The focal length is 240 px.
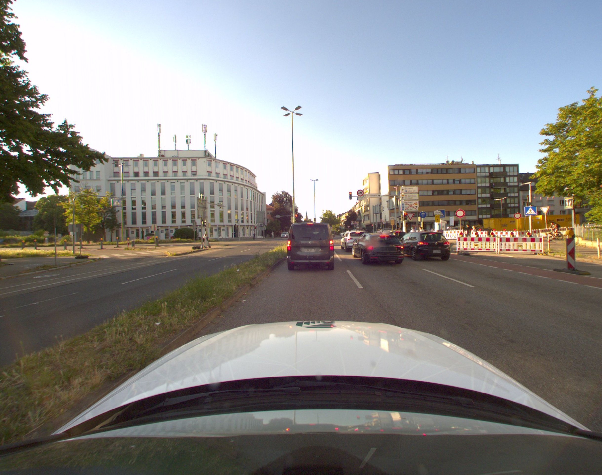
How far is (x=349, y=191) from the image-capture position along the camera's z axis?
25.7 metres

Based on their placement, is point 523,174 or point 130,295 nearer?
point 130,295

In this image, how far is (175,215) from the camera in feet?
224

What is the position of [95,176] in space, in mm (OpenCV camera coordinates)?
(-49924, -14895, 60565)

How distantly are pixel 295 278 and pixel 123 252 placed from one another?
91.5 ft

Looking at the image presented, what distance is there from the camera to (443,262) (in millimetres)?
10647

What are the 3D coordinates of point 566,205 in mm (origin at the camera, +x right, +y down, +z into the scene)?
(30242, -3633, 25642)

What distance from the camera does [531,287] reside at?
5.91 m

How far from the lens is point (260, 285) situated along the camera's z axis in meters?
7.04

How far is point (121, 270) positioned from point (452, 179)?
70.8m

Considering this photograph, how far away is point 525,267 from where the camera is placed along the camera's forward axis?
29.3 ft

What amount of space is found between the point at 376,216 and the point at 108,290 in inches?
2129

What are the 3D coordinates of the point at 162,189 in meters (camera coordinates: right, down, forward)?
(-34.79, -12.02, 62.09)

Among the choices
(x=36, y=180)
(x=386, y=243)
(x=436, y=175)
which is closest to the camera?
(x=386, y=243)

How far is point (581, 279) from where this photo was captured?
6652 mm

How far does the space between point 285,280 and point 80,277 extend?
9.28 metres

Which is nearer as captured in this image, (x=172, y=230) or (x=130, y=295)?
(x=130, y=295)

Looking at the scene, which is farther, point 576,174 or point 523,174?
point 523,174

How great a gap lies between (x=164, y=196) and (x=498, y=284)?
69.3 m

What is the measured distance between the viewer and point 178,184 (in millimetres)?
62098

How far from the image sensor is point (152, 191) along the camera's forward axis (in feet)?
203

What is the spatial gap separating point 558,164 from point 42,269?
31.7 meters

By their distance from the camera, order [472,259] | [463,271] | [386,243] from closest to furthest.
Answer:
[463,271] < [386,243] < [472,259]
